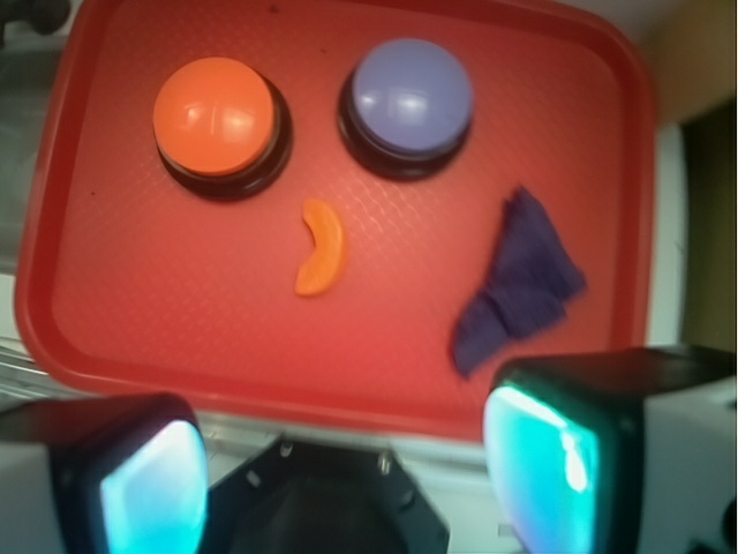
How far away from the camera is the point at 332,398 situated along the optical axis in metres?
0.240

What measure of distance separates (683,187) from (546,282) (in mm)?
145

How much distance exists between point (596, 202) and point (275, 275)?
0.225 metres

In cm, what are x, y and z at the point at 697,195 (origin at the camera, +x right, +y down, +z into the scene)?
(25.5, -6.4, 25.6)

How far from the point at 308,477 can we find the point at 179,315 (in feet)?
0.421

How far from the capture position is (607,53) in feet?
0.841

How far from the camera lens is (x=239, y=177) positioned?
0.225 metres

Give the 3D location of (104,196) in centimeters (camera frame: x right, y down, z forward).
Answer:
(-16.2, -5.7, 24.2)

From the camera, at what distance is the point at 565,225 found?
253 millimetres

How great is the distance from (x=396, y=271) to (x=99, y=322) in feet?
0.640

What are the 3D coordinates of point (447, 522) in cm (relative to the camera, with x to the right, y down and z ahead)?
(6.4, 15.6, 24.0)

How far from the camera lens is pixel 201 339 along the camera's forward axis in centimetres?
24.1

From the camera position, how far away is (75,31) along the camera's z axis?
23.5cm

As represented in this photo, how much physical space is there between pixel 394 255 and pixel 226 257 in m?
0.108

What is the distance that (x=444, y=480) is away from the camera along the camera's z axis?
9.49 inches

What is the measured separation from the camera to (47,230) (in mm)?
234

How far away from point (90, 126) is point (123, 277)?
0.349 ft

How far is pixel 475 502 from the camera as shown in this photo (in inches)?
9.52
